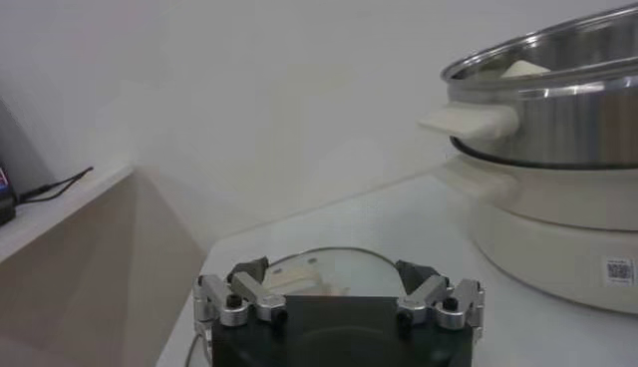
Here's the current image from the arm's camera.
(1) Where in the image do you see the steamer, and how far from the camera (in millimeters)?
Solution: 558,110, 236 mm
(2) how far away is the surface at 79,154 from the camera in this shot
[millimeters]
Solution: 614 mm.
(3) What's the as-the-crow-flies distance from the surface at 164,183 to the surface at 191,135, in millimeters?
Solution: 115 mm.
